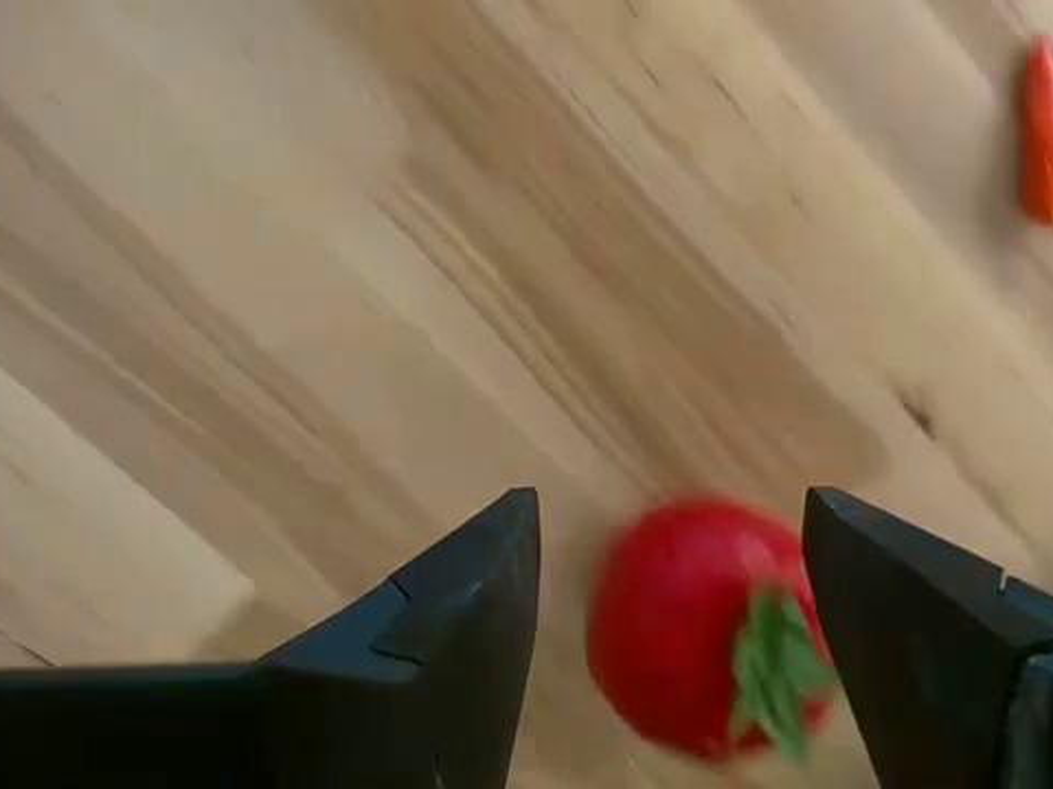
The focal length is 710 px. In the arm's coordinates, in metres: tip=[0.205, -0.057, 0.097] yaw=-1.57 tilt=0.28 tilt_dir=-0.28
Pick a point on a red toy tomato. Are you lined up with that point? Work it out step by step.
Red toy tomato: at (705, 643)
Going straight down, the gripper lands at: (624, 424)
Offset right in the image ≈ 0.015 m
Offset up in the image ≈ -0.046 m
Image right, in the arm's axes = (cos(yaw), sin(yaw)) = (cos(-1.57), sin(-1.57)) = (0.001, -1.000)
Image up, in the arm's axes = (-sin(yaw), cos(yaw)) = (1.000, 0.001)
Move = offset right × image right + offset up × image up = 0.015 × (0.001, -1.000) + (-0.046) × (1.000, 0.001) = (-0.046, -0.015) m
New position = tip + move = (0.205, -0.057) + (-0.046, -0.015) = (0.159, -0.072) m
Length of the move = √((-0.046)² + (-0.015)²) = 0.048 m
Lined up (within 0.02 m)? 0.048 ≥ 0.02, so no
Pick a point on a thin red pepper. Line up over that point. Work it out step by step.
Thin red pepper: at (1047, 178)
Going straight down, the gripper lands at: (624, 424)
Offset right in the image ≈ 0.131 m
Offset up in the image ≈ 0.075 m
Image right, in the arm's axes = (cos(yaw), sin(yaw)) = (cos(-1.57), sin(-1.57)) = (0.001, -1.000)
Image up, in the arm's axes = (-sin(yaw), cos(yaw)) = (1.000, 0.001)
Move = offset right × image right + offset up × image up = 0.131 × (0.001, -1.000) + 0.075 × (1.000, 0.001) = (0.075, -0.131) m
New position = tip + move = (0.205, -0.057) + (0.075, -0.131) = (0.280, -0.188) m
Length of the move = √(0.075² + (-0.131)²) = 0.151 m
Lined up before moving (within 0.02 m)? 0.151 ≥ 0.02, so no
